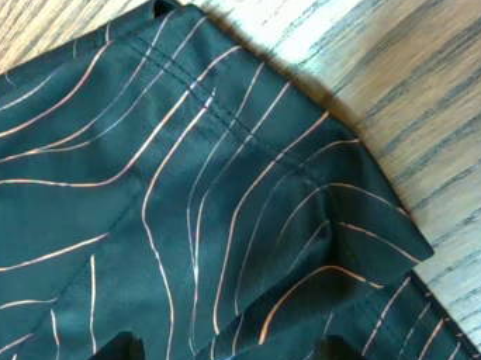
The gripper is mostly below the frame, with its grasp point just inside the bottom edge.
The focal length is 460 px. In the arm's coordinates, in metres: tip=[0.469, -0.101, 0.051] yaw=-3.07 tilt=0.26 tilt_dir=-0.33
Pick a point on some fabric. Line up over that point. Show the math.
Fabric: pixel (132, 193)
Where the gripper would land: (265, 252)
Error right in the image ≈ -0.045 m
Error up in the image ≈ 0.013 m
Image right, in the arm's axes = (cos(yaw), sin(yaw)) = (cos(-3.07), sin(-3.07)) = (-0.997, -0.072)
Image up, in the arm's axes = (-sin(yaw), cos(yaw)) = (0.072, -0.997)
Move = error right × image right + error up × image up = -0.045 × (-0.997, -0.072) + 0.013 × (0.072, -0.997) = (0.046, -0.010) m
New position = tip + move = (0.469, -0.101) + (0.046, -0.010) = (0.515, -0.111) m
Length of the move = √(0.046² + (-0.010)²) = 0.047 m
Lined up before moving (within 0.02 m)? 0.047 ≥ 0.02, so no
